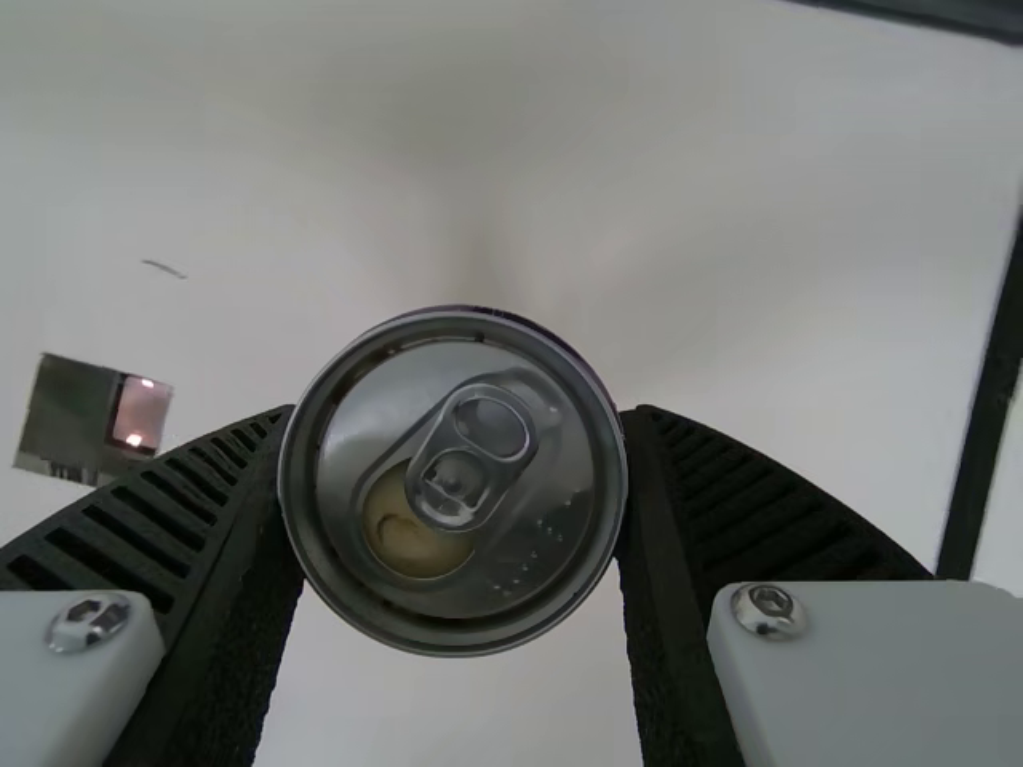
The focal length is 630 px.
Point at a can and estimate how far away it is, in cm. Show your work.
Pixel: (453, 478)
Opposite edges: (452, 307), (452, 655)
Apparent span = 655 − 307 = 348 px
True span ≈ 5.4 cm
Depth = focal length × true span / apparent span = 630 × 5.4 / 348 = 9.8 cm
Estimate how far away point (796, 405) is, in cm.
30.2
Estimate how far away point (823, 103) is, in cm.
30.2
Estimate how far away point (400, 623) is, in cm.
9.7
